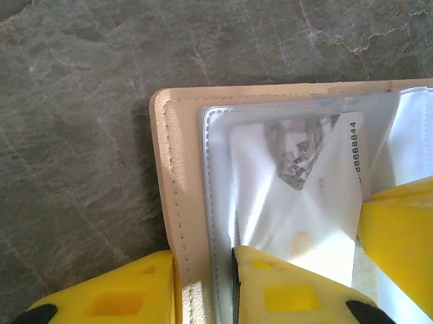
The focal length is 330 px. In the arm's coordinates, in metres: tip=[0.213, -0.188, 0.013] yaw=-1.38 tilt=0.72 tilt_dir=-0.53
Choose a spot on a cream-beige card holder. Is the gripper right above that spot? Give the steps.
Cream-beige card holder: pixel (171, 178)
Going straight down, the gripper lands at: (208, 266)
Offset right in the image ≈ -0.011 m
Offset up in the image ≈ 0.026 m
Image right, in the arm's axes = (cos(yaw), sin(yaw)) = (cos(-1.38), sin(-1.38)) = (0.190, -0.982)
Image up, in the arm's axes = (-sin(yaw), cos(yaw)) = (0.982, 0.190)
Move = offset right × image right + offset up × image up = -0.011 × (0.190, -0.982) + 0.026 × (0.982, 0.190) = (0.023, 0.016) m
Target = tip + move = (0.213, -0.188) + (0.023, 0.016) = (0.236, -0.172) m
Distance to move = √(0.023² + 0.016²) = 0.028 m
Lined up (within 0.02 m)? 0.028 ≥ 0.02, so no
